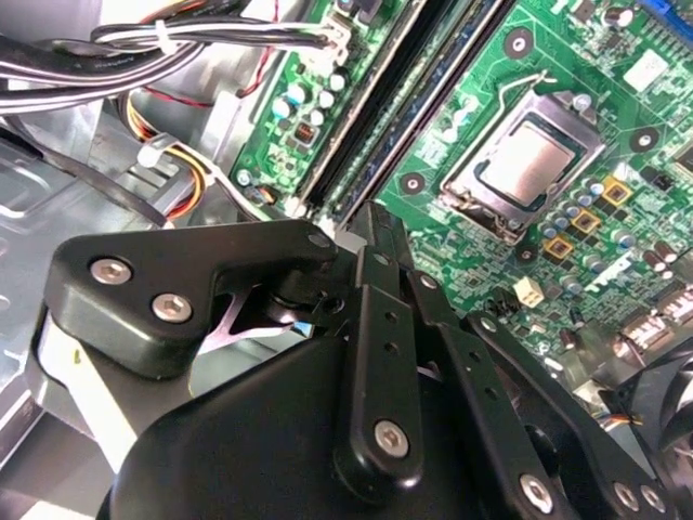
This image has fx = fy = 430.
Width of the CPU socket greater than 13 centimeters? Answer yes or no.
No
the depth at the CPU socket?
~19.8 centimeters
